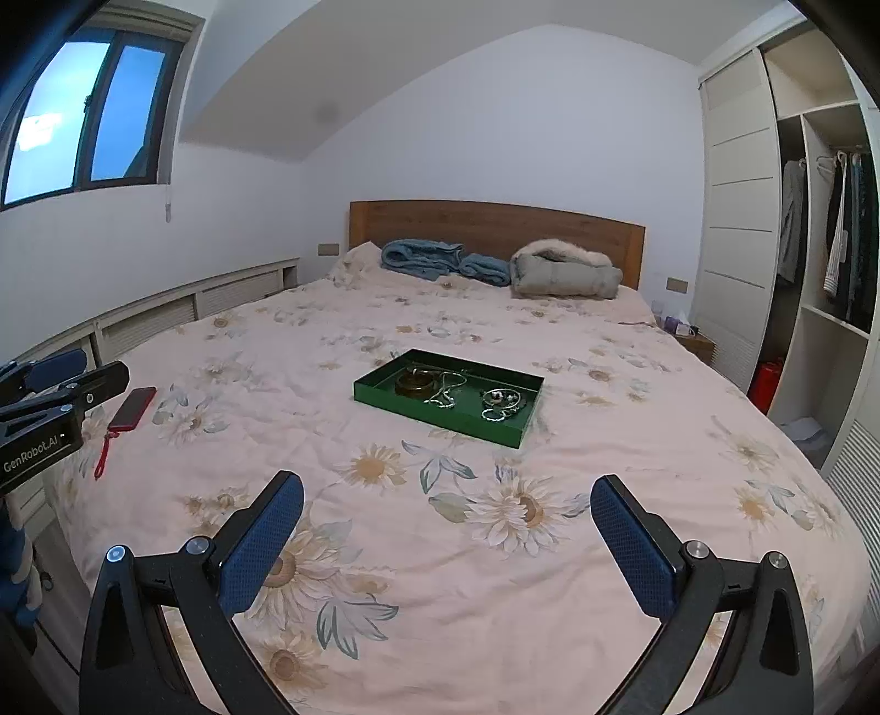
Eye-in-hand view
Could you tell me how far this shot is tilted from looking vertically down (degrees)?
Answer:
about 69 degrees
